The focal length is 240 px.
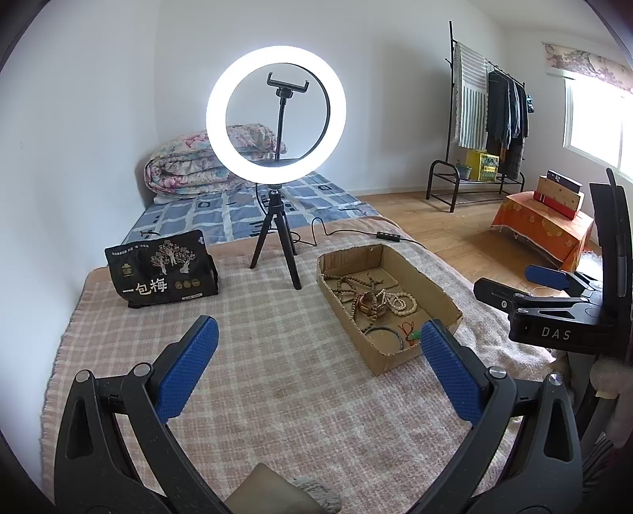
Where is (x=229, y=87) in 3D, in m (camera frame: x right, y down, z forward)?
(-0.134, -0.246, 0.294)

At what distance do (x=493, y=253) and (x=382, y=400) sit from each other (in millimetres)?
1377

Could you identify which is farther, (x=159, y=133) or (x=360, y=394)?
(x=159, y=133)

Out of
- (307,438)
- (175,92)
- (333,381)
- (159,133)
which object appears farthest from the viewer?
(159,133)

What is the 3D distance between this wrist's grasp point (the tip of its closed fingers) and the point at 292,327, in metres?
0.30

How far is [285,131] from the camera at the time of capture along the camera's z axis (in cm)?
157.7

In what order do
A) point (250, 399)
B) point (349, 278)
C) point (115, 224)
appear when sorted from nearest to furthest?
point (250, 399) → point (349, 278) → point (115, 224)

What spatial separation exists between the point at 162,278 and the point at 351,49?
75.63 inches

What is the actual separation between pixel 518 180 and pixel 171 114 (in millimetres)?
3494

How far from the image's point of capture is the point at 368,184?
2.00 meters

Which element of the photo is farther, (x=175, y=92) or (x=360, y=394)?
(x=175, y=92)

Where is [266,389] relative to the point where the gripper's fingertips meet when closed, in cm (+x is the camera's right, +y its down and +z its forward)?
(-7.1, 16.4, 16.9)

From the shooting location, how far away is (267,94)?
4.584 ft

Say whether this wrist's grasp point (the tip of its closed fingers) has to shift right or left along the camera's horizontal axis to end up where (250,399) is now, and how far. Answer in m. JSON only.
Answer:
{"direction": "left", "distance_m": 0.092}

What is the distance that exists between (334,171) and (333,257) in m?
1.48

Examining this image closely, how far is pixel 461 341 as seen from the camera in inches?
13.88

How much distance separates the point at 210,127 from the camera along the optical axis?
0.32 meters

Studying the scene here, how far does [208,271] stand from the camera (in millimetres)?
446

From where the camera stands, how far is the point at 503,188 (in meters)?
2.47

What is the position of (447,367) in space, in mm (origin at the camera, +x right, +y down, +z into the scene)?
(53, 48, 80)

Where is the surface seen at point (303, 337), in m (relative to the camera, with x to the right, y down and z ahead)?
(-0.023, 0.148, 0.387)

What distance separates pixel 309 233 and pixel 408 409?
0.54 meters

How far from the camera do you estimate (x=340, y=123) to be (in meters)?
0.42

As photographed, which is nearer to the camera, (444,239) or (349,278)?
(349,278)

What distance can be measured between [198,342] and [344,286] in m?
0.42

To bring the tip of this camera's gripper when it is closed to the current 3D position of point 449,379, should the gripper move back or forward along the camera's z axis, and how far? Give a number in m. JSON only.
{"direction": "back", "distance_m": 0.053}

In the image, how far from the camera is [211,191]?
3.722 ft
